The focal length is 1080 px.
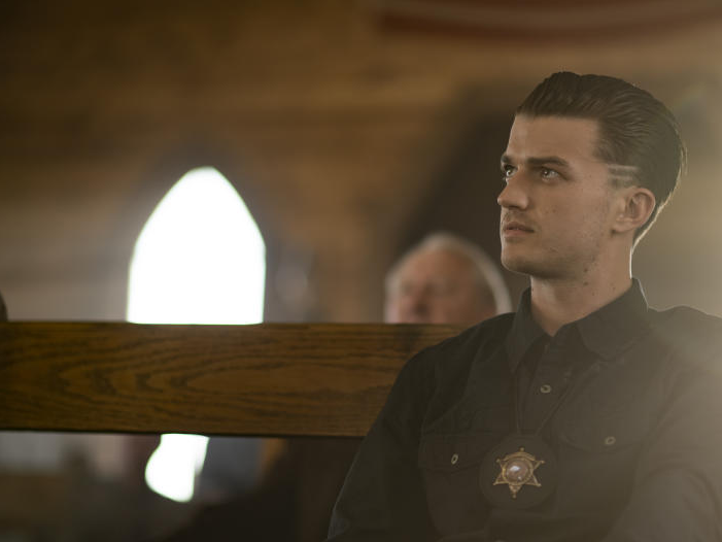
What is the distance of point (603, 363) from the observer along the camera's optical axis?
4.14 ft

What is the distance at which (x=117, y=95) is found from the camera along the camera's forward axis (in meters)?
6.80

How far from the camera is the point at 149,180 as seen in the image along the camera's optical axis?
664 centimetres

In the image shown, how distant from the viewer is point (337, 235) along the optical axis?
6.30m

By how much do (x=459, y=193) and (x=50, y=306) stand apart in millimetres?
2574

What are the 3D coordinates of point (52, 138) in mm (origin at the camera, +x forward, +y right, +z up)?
(6901, -1947, 834)

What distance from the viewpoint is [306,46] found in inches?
259

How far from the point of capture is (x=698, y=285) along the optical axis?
5.70 meters

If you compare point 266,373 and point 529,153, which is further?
point 266,373

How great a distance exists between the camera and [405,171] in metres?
6.25

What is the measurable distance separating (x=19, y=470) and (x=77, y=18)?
9.36ft

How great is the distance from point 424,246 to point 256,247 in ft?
11.1

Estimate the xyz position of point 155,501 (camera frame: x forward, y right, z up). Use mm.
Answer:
(5287, -1003, -1122)

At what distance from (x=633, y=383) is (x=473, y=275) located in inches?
72.2

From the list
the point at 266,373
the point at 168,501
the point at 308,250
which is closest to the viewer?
the point at 266,373

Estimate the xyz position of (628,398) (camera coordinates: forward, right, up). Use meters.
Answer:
(1.23, 0.31, -0.15)

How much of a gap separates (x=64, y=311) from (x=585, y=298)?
223 inches

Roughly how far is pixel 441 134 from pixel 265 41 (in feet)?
4.22

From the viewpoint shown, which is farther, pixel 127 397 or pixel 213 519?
pixel 213 519

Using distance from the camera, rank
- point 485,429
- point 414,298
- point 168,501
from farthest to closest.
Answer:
point 168,501, point 414,298, point 485,429

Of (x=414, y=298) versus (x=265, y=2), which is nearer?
(x=414, y=298)

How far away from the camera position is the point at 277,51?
6.62 metres

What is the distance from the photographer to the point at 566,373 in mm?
1278
